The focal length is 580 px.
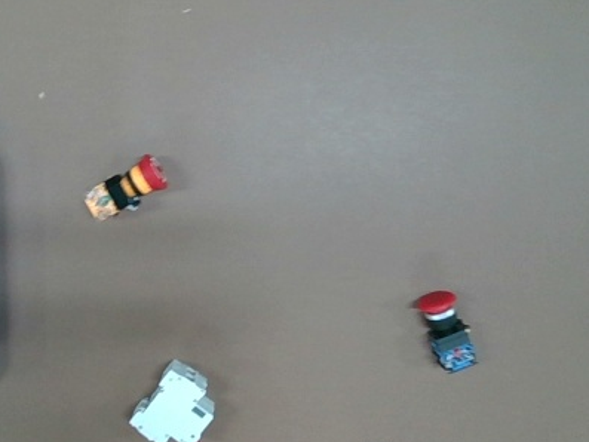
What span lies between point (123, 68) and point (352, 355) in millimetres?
379

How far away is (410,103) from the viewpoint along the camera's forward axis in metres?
0.596

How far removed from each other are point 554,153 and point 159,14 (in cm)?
42.0

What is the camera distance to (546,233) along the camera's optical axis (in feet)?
2.045

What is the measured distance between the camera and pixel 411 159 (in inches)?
23.69

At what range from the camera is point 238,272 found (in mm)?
596

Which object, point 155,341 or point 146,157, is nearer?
point 146,157

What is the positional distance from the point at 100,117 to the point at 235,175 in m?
0.148

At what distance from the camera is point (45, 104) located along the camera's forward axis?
0.560 m

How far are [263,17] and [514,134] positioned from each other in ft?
0.910

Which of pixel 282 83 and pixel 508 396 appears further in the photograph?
pixel 508 396

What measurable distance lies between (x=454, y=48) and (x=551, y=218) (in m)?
0.201

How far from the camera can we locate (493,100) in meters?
0.604

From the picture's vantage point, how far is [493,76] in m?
0.601

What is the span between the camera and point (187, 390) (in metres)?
0.568

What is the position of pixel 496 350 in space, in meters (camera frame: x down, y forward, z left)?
(0.139, 0.631, -0.213)

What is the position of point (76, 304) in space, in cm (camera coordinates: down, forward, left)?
(8.9, 58.3, 23.1)

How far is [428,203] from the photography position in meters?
0.608

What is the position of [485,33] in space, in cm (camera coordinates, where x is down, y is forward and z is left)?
(-18.4, 59.6, -18.6)

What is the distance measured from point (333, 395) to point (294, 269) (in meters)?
0.145

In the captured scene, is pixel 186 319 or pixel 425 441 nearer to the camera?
pixel 186 319
